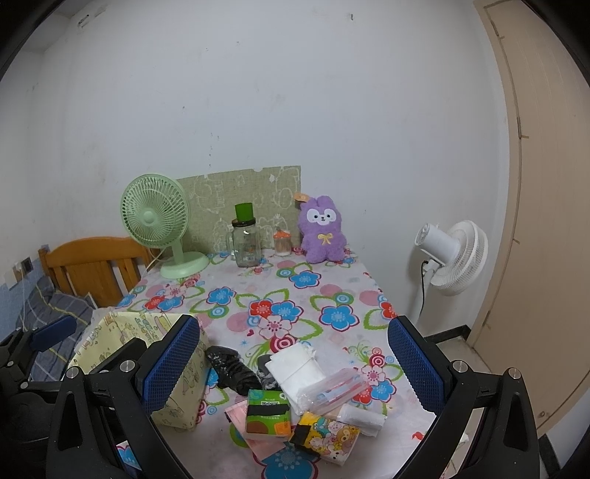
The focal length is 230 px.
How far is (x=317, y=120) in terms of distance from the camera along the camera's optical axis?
0.652 metres

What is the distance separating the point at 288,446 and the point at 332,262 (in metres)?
0.531

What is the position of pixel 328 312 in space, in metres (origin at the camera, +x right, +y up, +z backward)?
(0.074, -0.125, -0.461)

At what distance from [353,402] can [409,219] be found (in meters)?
0.740

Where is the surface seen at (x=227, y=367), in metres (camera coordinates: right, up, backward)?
(-0.099, -0.174, -0.303)

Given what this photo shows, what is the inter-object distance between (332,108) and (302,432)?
0.822 m

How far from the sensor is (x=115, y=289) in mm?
808

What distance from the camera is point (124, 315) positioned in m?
0.308

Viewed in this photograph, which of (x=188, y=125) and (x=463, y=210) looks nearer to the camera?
(x=188, y=125)

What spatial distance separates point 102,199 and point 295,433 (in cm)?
102.2

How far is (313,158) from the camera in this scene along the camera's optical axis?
0.704 m

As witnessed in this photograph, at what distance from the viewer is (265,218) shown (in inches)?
30.48

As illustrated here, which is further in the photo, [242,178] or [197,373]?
[242,178]

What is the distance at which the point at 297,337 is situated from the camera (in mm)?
397

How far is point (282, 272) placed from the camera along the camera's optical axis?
63.9cm

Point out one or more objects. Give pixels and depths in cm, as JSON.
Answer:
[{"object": "pink packet", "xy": [237, 411], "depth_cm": 25.0}]

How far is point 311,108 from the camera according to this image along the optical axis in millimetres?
636

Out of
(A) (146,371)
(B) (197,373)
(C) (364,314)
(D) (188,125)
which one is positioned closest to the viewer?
(A) (146,371)
